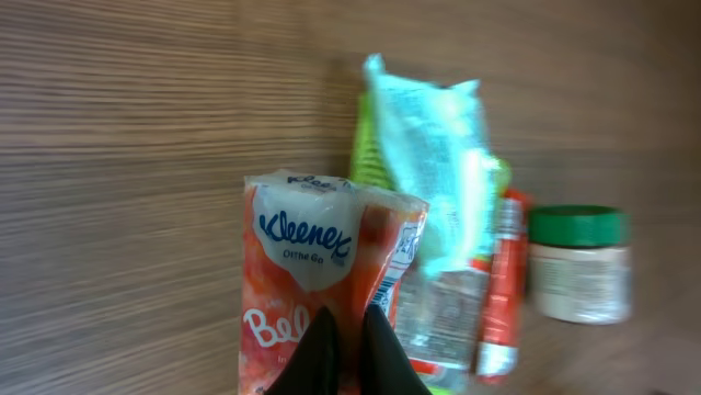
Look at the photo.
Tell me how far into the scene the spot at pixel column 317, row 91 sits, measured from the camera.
20.2 cm

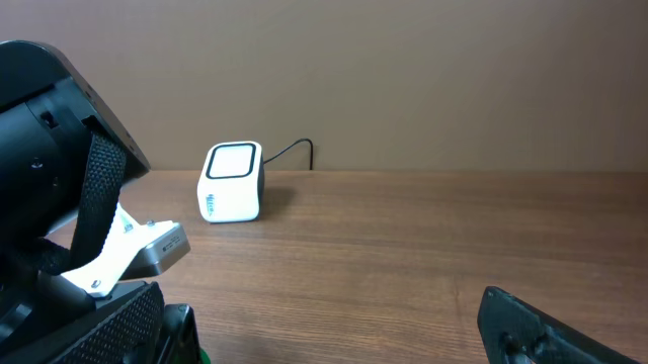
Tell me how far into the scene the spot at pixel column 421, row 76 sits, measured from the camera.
54.0 cm

